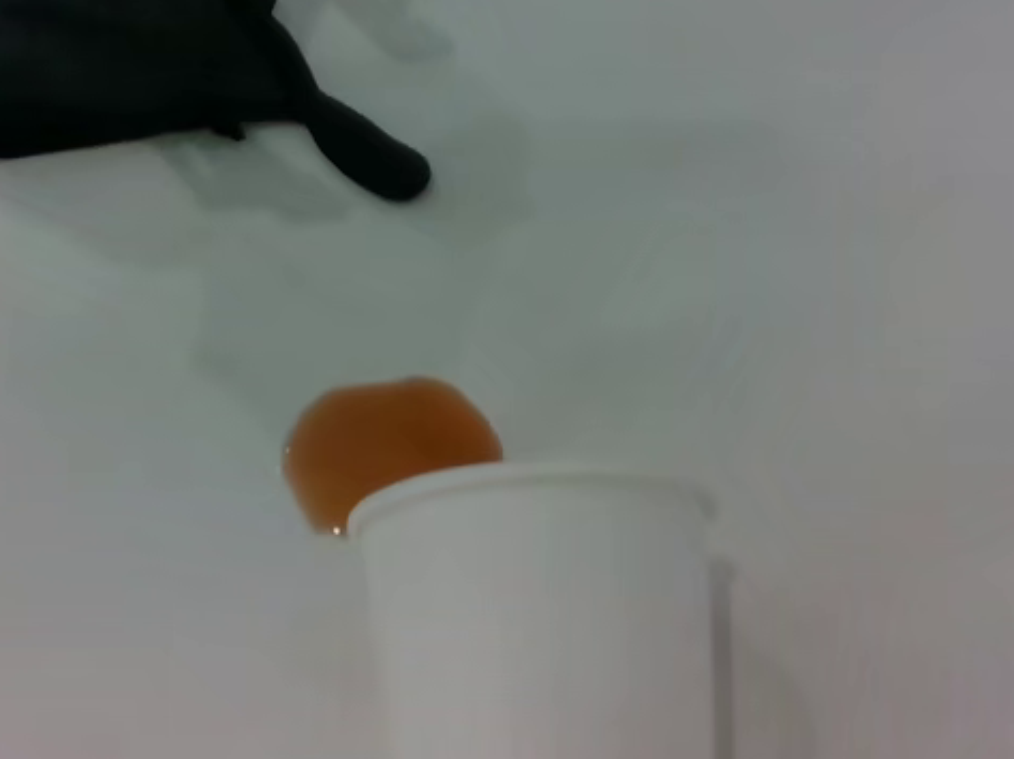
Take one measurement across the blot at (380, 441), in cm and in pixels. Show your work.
True size ≈ 4.7 cm
Edges: (289, 484), (469, 400)
Apparent size = √((469 - 289)² + (484 - 400)²) = 199 px
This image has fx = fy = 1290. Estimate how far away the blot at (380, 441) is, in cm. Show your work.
Distance from the camera = focal length × true size / apparent size = 1290 × 4.7 / 199 = 30.5 cm
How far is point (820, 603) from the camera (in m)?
0.286
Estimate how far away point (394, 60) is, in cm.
36.5
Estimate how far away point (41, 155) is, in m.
0.347
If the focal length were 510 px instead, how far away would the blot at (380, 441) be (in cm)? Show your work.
Distance from the camera = focal length × true size / apparent size = 510 × 4.7 / 199 = 12.0 cm
